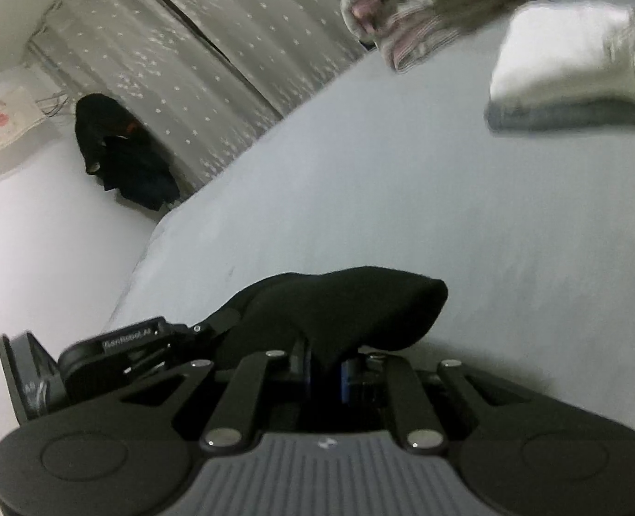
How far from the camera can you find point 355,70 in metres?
1.181

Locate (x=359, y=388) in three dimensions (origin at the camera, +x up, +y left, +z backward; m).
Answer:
(-0.036, -0.011, -0.090)

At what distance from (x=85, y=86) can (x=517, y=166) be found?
3.037 m

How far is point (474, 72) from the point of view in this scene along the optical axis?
50.2 centimetres

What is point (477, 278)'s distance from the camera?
0.260m

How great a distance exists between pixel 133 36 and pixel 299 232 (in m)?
2.495

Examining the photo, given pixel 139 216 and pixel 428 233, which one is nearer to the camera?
pixel 428 233

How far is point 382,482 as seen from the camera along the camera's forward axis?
46 mm

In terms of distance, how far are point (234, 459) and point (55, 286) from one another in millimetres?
2294

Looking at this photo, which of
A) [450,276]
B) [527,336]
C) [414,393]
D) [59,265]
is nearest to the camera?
[414,393]

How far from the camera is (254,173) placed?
1057mm

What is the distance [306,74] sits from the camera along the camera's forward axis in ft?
7.498

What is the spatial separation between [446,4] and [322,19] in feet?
5.899

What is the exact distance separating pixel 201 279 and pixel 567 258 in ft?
2.241

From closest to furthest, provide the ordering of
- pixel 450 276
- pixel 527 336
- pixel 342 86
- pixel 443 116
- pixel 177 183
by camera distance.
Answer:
pixel 527 336 < pixel 450 276 < pixel 443 116 < pixel 342 86 < pixel 177 183

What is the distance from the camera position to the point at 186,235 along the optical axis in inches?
46.00

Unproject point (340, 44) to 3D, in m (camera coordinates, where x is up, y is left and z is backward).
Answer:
(1.521, -0.159, -2.138)

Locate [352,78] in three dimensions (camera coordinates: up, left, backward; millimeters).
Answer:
(643, -122, -1119)

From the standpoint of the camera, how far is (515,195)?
283 mm

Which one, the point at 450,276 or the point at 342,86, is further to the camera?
the point at 342,86

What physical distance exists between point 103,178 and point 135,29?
3.859 ft

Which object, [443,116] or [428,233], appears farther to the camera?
[443,116]

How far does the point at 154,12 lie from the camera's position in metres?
1.815
